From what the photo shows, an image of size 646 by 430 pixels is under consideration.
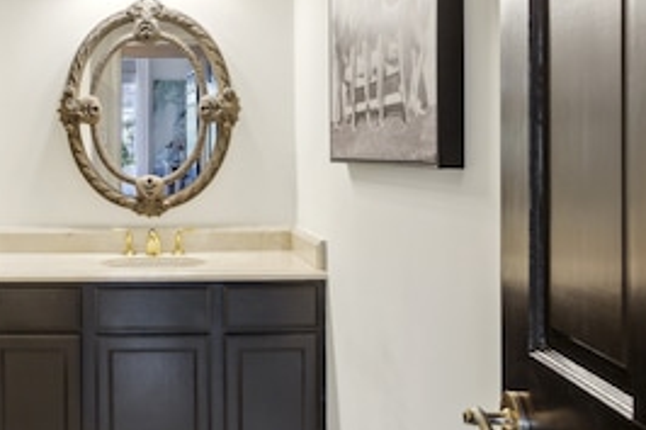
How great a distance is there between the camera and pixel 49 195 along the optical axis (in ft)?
12.3

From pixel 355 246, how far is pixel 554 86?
1855 millimetres

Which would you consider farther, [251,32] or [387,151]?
[251,32]

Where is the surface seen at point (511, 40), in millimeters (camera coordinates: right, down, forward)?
(215, -207, 1094)

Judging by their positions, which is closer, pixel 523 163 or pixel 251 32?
pixel 523 163

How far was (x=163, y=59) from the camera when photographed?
376 centimetres

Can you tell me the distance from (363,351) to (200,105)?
152 centimetres

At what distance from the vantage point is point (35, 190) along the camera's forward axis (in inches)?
147

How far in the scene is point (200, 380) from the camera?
3.25m

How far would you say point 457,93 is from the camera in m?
1.82

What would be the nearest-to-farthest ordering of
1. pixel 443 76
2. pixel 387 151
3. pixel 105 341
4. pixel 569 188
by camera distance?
pixel 569 188, pixel 443 76, pixel 387 151, pixel 105 341

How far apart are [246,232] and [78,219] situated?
732mm

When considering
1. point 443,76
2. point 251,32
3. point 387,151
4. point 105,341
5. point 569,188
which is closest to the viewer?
point 569,188

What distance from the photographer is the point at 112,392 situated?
318cm

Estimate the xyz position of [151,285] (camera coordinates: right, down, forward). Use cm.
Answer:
(-62, 26, 317)

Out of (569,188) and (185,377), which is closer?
(569,188)

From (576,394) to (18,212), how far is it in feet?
10.4

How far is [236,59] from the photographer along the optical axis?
12.7ft

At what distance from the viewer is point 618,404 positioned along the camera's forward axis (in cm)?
86

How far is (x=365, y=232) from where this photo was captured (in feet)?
8.78

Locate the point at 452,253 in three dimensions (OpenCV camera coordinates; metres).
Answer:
(0.25, 0.07, 1.87)

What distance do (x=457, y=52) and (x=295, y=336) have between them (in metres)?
1.71

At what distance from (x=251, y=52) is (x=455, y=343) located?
2295 millimetres
